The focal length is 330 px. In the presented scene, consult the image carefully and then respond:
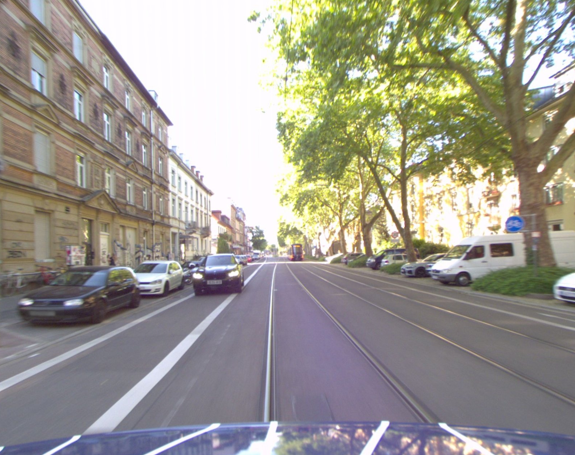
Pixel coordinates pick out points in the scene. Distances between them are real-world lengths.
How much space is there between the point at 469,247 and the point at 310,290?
804 cm

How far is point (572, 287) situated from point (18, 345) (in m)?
14.5

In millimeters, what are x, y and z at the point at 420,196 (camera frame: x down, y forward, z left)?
(-4106, 47674, -18505)

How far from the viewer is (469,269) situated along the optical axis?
1573 cm

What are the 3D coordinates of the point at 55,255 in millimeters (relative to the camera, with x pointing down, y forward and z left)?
(1415, 15622, 11457)

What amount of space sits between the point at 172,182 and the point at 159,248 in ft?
27.1

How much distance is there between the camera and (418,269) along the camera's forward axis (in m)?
21.1

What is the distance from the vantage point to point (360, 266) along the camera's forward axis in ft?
118

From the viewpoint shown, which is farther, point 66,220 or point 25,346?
point 66,220

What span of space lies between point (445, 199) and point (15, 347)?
4397cm

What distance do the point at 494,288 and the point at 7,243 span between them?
64.4 ft

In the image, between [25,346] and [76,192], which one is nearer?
[25,346]

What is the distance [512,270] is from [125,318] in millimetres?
16635

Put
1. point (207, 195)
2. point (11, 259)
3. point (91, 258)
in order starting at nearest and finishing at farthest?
point (11, 259) < point (91, 258) < point (207, 195)

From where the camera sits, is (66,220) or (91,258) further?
(91,258)

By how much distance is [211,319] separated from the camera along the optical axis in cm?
869

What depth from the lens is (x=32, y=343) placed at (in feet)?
21.4

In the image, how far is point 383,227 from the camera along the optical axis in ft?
182

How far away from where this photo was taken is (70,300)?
24.6 ft

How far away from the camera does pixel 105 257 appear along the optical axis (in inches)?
822

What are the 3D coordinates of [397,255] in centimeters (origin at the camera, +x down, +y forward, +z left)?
(270, 3088, -1015)

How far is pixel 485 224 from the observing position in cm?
3368

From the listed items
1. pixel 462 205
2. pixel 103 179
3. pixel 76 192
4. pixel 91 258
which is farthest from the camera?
pixel 462 205
